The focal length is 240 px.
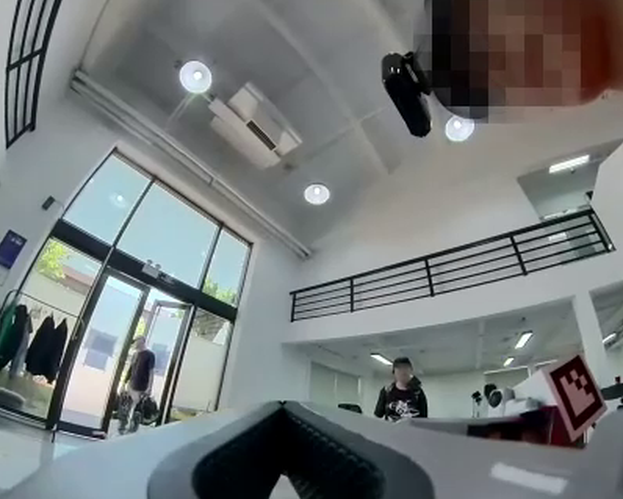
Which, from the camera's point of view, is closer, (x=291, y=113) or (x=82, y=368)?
(x=82, y=368)

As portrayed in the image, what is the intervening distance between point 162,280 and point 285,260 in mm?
3104

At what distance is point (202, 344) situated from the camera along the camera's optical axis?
12.080 feet

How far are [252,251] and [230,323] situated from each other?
1.759 m

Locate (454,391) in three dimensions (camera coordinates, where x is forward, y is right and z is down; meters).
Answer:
(5.779, 4.409, 4.042)

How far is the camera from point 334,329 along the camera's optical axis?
4.515m

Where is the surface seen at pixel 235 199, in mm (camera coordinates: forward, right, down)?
(4791, -1562, -1079)

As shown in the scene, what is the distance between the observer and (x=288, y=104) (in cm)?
441.4

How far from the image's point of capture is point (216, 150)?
469.8 centimetres

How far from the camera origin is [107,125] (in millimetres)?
3030

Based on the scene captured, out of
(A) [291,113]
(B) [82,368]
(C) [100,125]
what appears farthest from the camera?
(A) [291,113]

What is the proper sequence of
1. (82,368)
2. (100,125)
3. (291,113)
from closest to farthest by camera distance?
(82,368)
(100,125)
(291,113)

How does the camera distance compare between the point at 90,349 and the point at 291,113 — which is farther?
the point at 291,113

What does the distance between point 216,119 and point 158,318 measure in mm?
3574

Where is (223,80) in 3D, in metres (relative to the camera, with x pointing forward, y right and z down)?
(3.880, -1.548, -3.248)

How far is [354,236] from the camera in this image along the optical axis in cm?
552.0

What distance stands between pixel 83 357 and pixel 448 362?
7.957 m

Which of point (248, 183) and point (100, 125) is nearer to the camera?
point (100, 125)

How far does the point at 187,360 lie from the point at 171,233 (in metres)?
2.308

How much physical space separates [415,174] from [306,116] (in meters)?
2.767

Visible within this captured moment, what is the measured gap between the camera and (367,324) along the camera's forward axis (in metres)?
4.186

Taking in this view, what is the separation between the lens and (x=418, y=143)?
16.814ft

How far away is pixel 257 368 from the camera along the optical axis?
4.133 m
